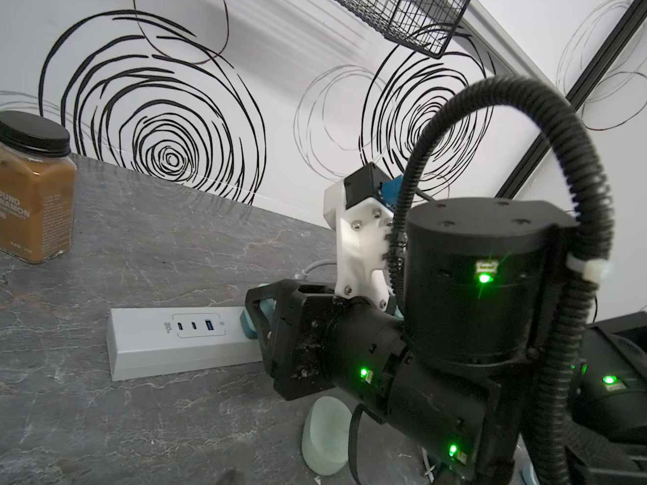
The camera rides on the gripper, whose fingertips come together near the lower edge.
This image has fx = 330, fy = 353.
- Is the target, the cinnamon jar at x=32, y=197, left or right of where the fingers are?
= left
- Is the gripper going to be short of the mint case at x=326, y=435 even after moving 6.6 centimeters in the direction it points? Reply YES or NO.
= YES
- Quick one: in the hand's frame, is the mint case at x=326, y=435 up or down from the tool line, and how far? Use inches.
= 5.1 down
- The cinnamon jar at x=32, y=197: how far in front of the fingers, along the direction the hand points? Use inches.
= 7.7
